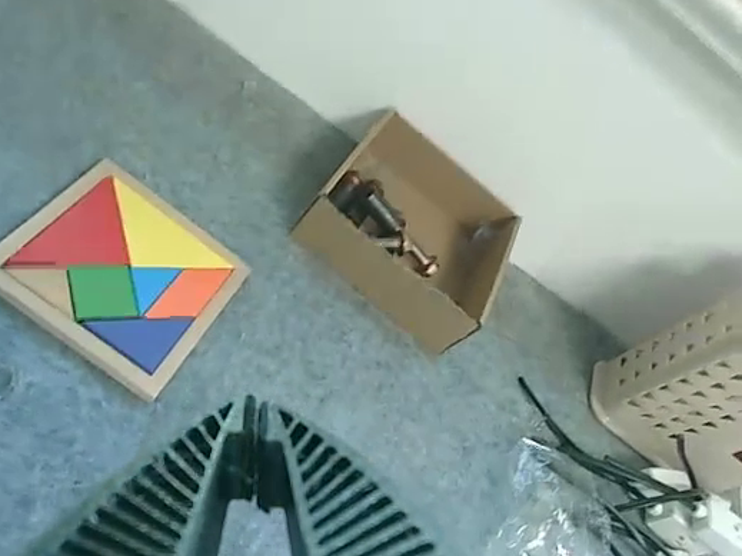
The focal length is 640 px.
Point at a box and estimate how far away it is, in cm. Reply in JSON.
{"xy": [413, 247], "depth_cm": 52.0}
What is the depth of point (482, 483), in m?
0.46
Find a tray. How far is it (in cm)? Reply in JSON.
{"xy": [15, 283], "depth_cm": 35.2}
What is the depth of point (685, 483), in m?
0.53
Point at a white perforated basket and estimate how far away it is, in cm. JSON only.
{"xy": [684, 388], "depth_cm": 50.2}
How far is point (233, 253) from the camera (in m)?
0.45
